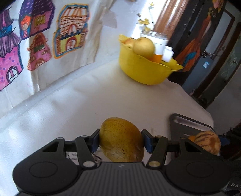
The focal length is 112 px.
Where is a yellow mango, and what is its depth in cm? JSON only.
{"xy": [121, 139], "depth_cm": 10.6}
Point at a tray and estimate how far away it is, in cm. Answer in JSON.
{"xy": [189, 125], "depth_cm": 27.2}
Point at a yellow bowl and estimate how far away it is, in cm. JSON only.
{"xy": [144, 70], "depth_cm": 27.6}
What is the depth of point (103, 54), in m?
0.313
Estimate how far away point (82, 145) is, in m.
0.081
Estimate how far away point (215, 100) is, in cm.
111.9
